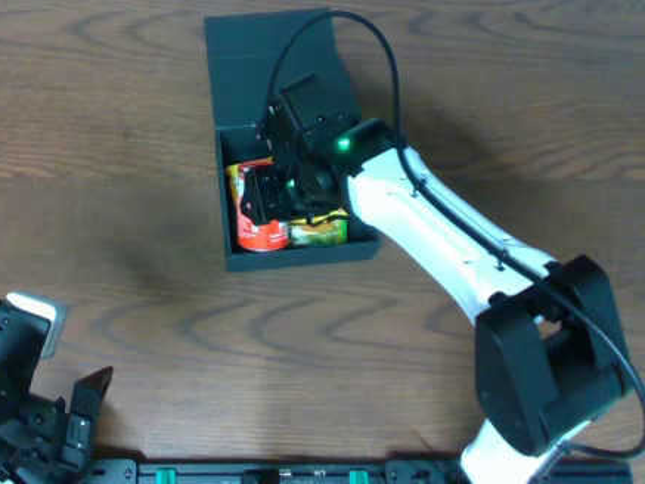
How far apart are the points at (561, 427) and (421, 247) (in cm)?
16.0
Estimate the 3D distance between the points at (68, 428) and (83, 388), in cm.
3.4
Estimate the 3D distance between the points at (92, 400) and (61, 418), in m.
0.029
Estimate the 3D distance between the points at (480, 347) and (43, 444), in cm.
32.1
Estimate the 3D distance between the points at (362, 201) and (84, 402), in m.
0.278
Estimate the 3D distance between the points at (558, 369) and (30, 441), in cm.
38.4
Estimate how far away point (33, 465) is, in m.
0.504
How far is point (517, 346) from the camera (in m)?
0.436
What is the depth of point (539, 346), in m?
0.442
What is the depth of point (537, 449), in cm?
46.2
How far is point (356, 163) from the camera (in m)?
0.583
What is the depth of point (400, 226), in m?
0.550
